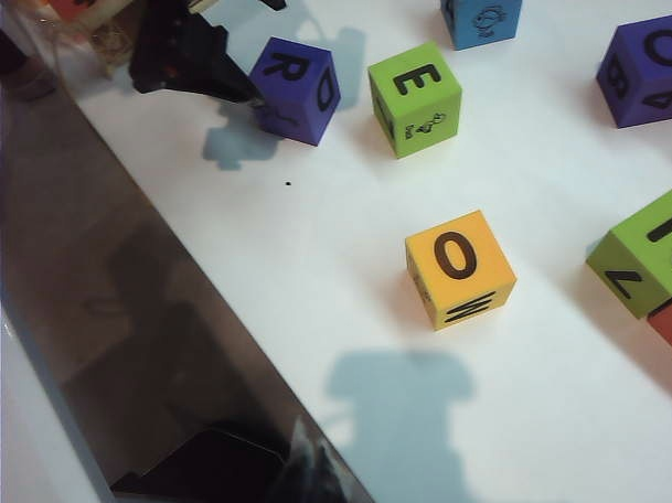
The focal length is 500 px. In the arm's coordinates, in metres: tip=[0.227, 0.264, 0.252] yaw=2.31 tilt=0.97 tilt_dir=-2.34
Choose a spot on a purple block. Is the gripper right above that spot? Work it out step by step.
Purple block: pixel (292, 74)
Where the gripper would land: (384, 479)
Offset right in the image ≈ -0.060 m
Offset up in the image ≈ 0.262 m
Image right, in the arm's axes = (cos(yaw), sin(yaw)) = (cos(2.31), sin(2.31)) = (-0.674, 0.739)
Image up, in the arm's axes = (-sin(yaw), cos(yaw)) = (-0.739, -0.674)
Move = offset right × image right + offset up × image up = -0.060 × (-0.674, 0.739) + 0.262 × (-0.739, -0.674) = (-0.153, -0.221) m
Goal = tip + move = (0.227, 0.264) + (-0.153, -0.221) = (0.074, 0.043) m
Length of the move = √((-0.153)² + (-0.221)²) = 0.269 m
Lined up (within 0.02 m)? 0.269 ≥ 0.02, so no
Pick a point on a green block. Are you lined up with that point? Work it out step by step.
Green block: pixel (415, 91)
Where the gripper would land: (384, 479)
Offset right in the image ≈ 0.026 m
Offset up in the image ≈ 0.240 m
Image right, in the arm's axes = (cos(yaw), sin(yaw)) = (cos(2.31), sin(2.31)) = (-0.674, 0.739)
Image up, in the arm's axes = (-sin(yaw), cos(yaw)) = (-0.739, -0.674)
Move = offset right × image right + offset up × image up = 0.026 × (-0.674, 0.739) + 0.240 × (-0.739, -0.674) = (-0.195, -0.143) m
Goal = tip + move = (0.227, 0.264) + (-0.195, -0.143) = (0.032, 0.121) m
Length of the move = √((-0.195)² + (-0.143)²) = 0.242 m
Lined up (within 0.02 m)? 0.242 ≥ 0.02, so no
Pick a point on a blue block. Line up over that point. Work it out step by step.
Blue block: pixel (477, 22)
Where the gripper would land: (384, 479)
Offset right in the image ≈ 0.075 m
Offset up in the image ≈ 0.324 m
Image right, in the arm's axes = (cos(yaw), sin(yaw)) = (cos(2.31), sin(2.31)) = (-0.674, 0.739)
Image up, in the arm's axes = (-sin(yaw), cos(yaw)) = (-0.739, -0.674)
Move = offset right × image right + offset up × image up = 0.075 × (-0.674, 0.739) + 0.324 × (-0.739, -0.674) = (-0.290, -0.163) m
Goal = tip + move = (0.227, 0.264) + (-0.290, -0.163) = (-0.063, 0.101) m
Length of the move = √((-0.290)² + (-0.163)²) = 0.333 m
Lined up before moving (within 0.02 m)? 0.333 ≥ 0.02, so no
